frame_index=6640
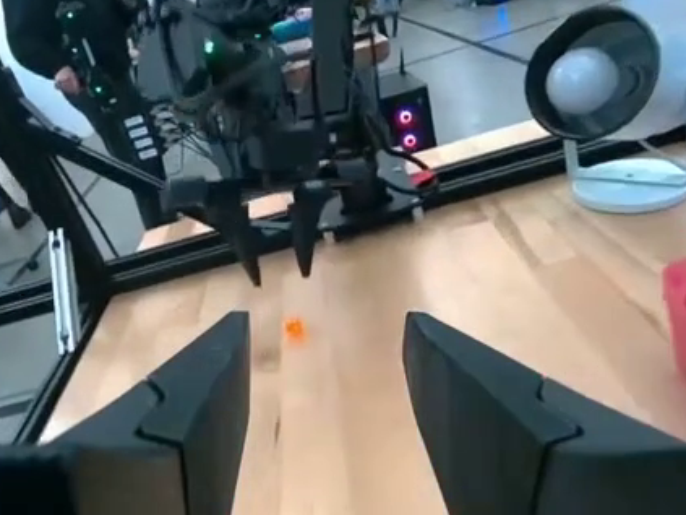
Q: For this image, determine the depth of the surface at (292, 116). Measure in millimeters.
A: 426 mm
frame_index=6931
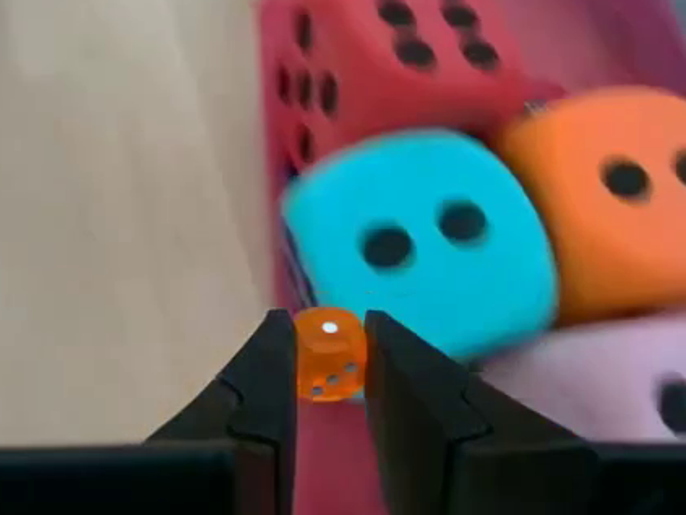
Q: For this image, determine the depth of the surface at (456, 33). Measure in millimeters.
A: 204 mm
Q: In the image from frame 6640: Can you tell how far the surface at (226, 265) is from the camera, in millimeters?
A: 645 mm
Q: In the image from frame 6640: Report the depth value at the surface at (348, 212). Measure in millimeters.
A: 633 mm
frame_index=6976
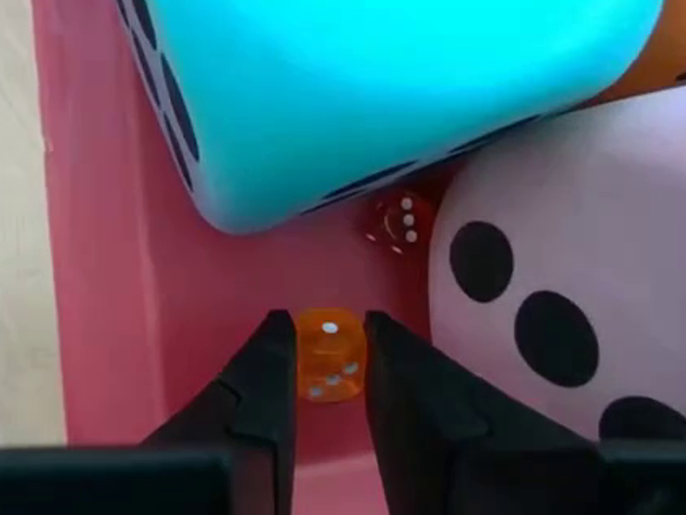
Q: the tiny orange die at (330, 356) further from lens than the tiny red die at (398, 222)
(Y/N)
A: N
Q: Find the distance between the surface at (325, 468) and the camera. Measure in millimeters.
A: 141 mm
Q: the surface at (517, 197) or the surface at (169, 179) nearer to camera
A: the surface at (517, 197)
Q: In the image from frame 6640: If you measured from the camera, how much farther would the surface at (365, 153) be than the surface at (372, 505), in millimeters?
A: 262 mm
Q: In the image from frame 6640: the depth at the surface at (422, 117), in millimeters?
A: 2448 mm
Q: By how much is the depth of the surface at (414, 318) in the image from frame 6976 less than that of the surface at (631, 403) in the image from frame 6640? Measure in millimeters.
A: 202 mm
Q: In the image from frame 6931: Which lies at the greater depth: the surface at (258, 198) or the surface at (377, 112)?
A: the surface at (258, 198)
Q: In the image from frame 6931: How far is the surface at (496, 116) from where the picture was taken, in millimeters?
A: 204 mm
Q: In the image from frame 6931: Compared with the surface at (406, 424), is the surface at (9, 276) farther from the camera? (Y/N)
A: Y
